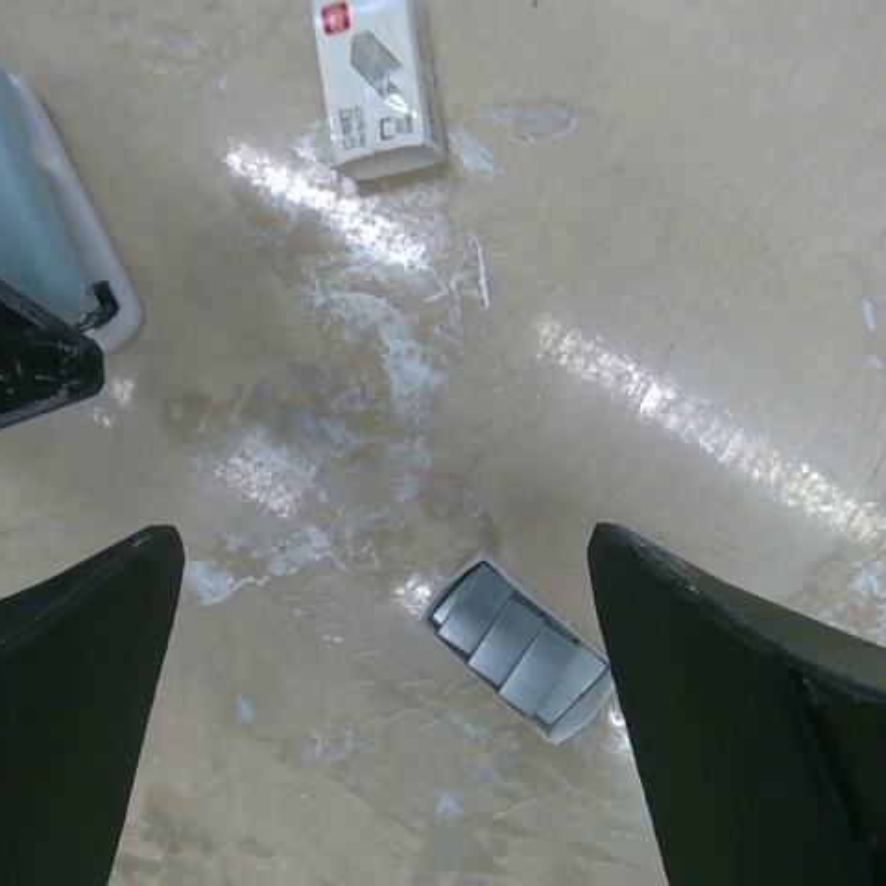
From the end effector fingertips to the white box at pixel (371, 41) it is 16 cm.
